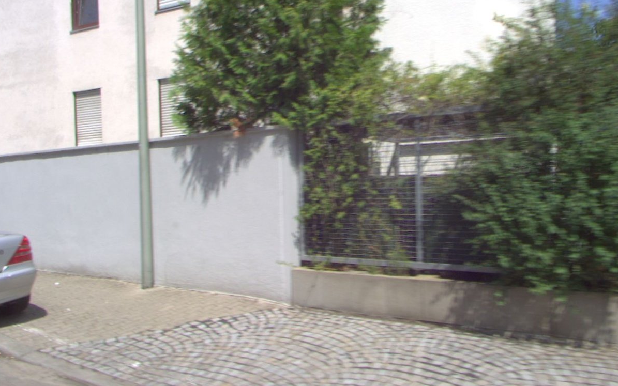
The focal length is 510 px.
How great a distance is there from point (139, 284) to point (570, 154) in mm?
5797

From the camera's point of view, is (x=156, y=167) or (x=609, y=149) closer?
(x=609, y=149)

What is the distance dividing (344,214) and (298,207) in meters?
0.65

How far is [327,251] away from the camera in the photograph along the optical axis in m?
6.30

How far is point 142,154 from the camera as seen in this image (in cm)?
706

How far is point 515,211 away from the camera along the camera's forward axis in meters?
4.34

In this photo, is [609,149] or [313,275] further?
[313,275]

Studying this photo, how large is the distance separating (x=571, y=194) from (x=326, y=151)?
2671 millimetres

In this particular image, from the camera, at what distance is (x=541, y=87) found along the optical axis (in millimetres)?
4396

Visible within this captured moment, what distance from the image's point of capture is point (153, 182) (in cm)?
720

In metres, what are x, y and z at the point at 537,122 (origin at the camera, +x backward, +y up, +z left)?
(-4.21, 0.58, -1.93)

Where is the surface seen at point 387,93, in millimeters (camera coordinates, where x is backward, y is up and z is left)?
(-5320, 1012, -828)

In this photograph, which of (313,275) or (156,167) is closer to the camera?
(313,275)

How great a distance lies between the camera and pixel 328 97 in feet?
18.8

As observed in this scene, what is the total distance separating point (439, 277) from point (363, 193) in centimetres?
133

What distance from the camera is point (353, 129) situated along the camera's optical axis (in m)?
5.58

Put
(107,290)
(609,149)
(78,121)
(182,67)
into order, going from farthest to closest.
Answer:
(78,121), (107,290), (182,67), (609,149)

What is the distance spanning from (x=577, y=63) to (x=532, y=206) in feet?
3.80

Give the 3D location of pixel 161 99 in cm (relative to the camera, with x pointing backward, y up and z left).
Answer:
(-1097, 191, 312)

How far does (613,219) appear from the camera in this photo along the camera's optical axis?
3766 millimetres

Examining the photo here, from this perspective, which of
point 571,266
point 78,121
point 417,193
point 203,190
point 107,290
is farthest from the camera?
point 78,121

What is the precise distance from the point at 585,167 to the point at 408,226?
7.09 feet

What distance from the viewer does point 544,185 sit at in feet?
14.2
